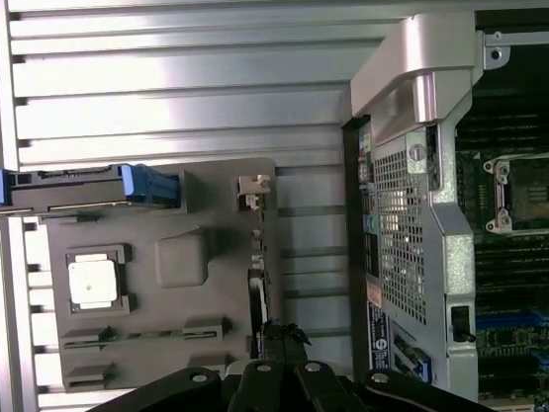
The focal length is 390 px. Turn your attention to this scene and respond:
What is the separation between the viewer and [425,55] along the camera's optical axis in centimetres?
21.2

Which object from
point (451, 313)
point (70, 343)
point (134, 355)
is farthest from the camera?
point (134, 355)

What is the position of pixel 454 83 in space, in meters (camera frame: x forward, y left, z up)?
(0.214, -0.097, 0.066)

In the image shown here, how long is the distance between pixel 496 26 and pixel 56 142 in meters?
0.364

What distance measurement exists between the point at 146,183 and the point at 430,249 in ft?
0.552

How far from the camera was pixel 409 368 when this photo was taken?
0.312 m

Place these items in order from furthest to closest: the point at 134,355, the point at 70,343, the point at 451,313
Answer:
the point at 134,355 → the point at 70,343 → the point at 451,313

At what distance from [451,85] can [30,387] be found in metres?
0.440

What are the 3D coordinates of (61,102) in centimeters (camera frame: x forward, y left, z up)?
(36.8, 20.4, 10.0)

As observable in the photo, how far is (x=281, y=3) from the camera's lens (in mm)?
376

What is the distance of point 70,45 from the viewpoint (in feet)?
1.211

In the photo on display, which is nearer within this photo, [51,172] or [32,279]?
[51,172]

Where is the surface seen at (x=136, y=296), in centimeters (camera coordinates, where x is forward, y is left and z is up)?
(36.1, 13.1, -8.6)

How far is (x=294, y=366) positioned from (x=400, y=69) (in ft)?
0.578

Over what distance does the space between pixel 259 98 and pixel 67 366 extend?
0.315 meters

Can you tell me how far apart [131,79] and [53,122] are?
8.5 centimetres

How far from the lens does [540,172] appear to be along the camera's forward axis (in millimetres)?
367

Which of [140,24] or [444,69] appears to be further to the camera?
[140,24]

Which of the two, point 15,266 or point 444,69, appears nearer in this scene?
point 444,69

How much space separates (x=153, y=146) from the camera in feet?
1.216

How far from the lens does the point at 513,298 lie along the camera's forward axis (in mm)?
365

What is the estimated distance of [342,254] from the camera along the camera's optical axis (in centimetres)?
37.8

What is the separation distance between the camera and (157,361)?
1.185 ft
